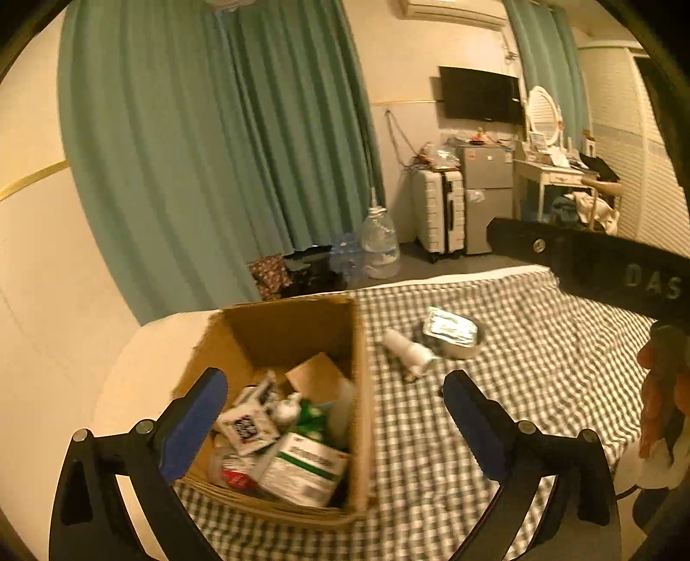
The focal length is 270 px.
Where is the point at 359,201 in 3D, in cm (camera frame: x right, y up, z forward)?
(19.1, 72.0, 196.6)

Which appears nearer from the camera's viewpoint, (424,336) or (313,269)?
(424,336)

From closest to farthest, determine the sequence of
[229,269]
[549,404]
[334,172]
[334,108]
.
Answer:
[549,404]
[229,269]
[334,108]
[334,172]

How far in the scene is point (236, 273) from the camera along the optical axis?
130.8 centimetres

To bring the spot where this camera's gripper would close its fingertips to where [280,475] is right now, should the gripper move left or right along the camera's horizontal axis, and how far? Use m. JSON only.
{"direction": "left", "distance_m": 0.057}

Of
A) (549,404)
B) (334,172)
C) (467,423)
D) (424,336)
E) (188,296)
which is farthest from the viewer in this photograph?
(334,172)

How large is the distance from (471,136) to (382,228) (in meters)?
1.062

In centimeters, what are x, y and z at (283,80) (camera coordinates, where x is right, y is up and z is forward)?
(-38.1, 156.8, 144.8)

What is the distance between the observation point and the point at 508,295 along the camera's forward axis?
460 millimetres

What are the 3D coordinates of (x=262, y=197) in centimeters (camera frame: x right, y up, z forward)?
(-54.4, 73.2, 185.6)

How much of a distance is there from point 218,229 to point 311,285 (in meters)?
0.664

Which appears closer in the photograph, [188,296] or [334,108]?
[188,296]

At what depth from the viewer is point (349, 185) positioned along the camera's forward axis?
1886 millimetres

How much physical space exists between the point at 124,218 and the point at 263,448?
79.8 cm

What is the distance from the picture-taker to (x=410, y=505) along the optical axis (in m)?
0.229

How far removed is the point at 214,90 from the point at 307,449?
184.6 centimetres

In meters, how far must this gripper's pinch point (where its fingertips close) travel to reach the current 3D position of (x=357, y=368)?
0.138

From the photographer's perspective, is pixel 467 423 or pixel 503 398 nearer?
pixel 467 423

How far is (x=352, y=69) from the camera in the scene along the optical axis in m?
1.359

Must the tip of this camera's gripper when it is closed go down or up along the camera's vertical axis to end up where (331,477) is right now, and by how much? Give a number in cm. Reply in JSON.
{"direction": "down", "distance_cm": 14.4}

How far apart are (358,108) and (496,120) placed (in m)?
1.049

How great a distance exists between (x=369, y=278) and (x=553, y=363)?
4.491 feet

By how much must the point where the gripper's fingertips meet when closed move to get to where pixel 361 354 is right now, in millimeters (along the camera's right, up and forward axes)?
(28, -28, 146)

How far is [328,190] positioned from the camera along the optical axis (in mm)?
1928

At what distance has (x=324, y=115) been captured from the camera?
1.606 m

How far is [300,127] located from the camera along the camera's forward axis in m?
1.665

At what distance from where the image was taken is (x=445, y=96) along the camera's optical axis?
1363mm
